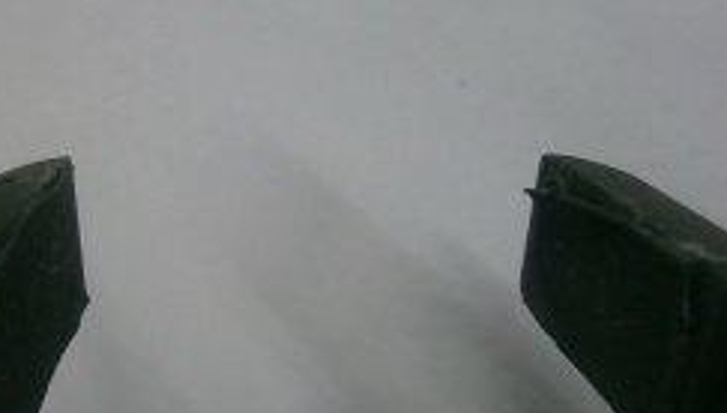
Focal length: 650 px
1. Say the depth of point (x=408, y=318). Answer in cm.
roughly 13.0 centimetres
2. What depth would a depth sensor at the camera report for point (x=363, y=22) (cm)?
roughly 16.8 centimetres
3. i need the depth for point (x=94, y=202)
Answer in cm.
roughly 15.8 centimetres
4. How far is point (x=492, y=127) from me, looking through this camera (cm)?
roughly 14.7 centimetres
